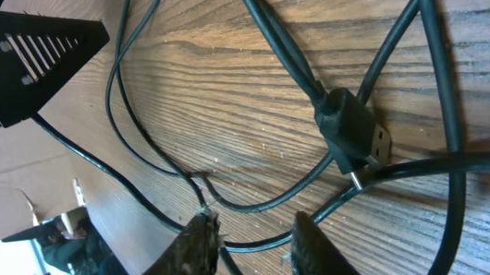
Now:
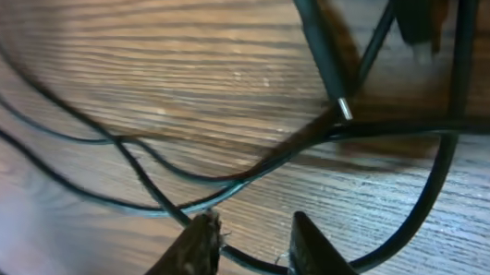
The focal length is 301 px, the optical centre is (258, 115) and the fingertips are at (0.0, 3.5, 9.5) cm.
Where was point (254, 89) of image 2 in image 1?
[275, 158]
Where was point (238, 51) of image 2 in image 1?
[263, 129]
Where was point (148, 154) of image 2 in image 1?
[208, 189]
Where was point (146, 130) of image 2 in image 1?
[206, 171]
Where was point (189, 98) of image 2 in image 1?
[233, 155]
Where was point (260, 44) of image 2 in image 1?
[277, 127]
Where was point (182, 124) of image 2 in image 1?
[229, 172]
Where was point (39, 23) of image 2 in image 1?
[146, 84]
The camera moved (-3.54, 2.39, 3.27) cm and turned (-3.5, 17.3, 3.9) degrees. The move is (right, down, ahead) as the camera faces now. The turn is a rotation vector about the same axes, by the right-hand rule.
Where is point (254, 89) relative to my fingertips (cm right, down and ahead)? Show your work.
Match in image 1: (275, 158)
Lens distortion: small
With the camera's turn undone = (275, 158) rotated by (3.5, -17.3, -3.9) degrees = (185, 142)
Shift in x = 185 − 254 = -69 px
Pixels from centre = 185 − 258 = -73 px
Depth = (focal length × move right − pixels from centre × move ahead) ÷ shift = (301 × (-3.54) − (-73) × 3.27) ÷ (-69) = (-1065.54 − (-238.71)) ÷ (-69) = -826.83 ÷ (-69) = 12.0 cm
Right of the camera = (x − centre x) × depth ÷ focal length = (254 − 258) × 12.0 ÷ 301 = -0.2 cm
Down from the camera = (y − centre y) × depth ÷ focal length = (89 − 115) × 12.0 ÷ 301 = -1.0 cm
From the fingertips = (right, down, depth) − fingertips = (-0.2, -1.0, 12.0) − (0.0, 3.5, 9.5) = (-0.2, -4.5, 2.5) cm
Would the fingertips close on that exact spot? no
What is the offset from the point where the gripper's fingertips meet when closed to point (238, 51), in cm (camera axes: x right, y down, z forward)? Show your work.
Match in image 1: (263, 129)
Lens distortion: small
With the camera's turn undone = (263, 129) rotated by (3.5, -17.3, -3.9) degrees = (170, 113)
Shift in x = 170 − 238 = -68 px
Pixels from centre = 170 − 258 = -88 px
Depth = (focal length × move right − pixels from centre × move ahead) ÷ shift = (301 × (-3.54) − (-88) × 3.27) ÷ (-68) = (-1065.54 − (-287.76)) ÷ (-68) = -777.78 ÷ (-68) = 11.4 cm
Right of the camera = (x − centre x) × depth ÷ focal length = (238 − 258) × 11.4 ÷ 301 = -0.8 cm
Down from the camera = (y − centre y) × depth ÷ focal length = (51 − 115) × 11.4 ÷ 301 = -2.4 cm
From the fingertips = (right, down, depth) − fingertips = (-0.8, -2.4, 11.4) − (0.0, 3.5, 9.5) = (-0.8, -5.9, 1.9) cm
Would the fingertips close on that exact spot? no
